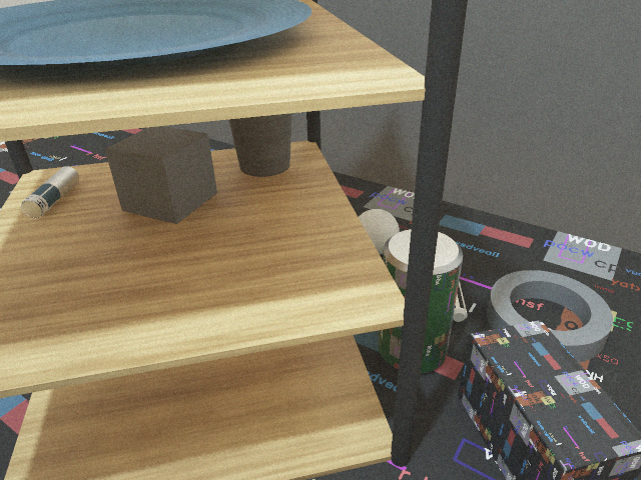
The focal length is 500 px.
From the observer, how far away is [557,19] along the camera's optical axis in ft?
2.19

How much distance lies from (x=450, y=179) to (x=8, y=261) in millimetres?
691

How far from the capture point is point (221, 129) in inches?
44.80

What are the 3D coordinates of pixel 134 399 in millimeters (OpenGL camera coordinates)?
(-163, -140, -437)

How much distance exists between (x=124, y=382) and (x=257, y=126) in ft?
0.86

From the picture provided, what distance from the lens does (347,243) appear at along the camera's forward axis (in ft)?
1.24

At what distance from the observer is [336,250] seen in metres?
0.37

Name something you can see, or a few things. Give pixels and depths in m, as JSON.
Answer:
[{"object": "cube", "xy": [162, 172], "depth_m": 0.382}, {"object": "plate", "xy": [135, 29], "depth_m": 0.343}, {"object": "battery", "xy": [50, 192], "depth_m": 0.429}]

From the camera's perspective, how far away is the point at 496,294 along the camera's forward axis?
1.688ft

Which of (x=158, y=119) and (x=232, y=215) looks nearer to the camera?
(x=158, y=119)

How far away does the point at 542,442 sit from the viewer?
0.32 metres

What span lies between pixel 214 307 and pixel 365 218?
0.31 meters

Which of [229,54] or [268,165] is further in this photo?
[268,165]

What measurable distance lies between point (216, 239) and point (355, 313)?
135 mm

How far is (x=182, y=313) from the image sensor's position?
316mm

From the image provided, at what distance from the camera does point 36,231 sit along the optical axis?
0.40 m

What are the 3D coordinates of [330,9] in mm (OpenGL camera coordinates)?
(16, 393, -846)

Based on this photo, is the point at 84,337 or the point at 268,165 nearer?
the point at 84,337
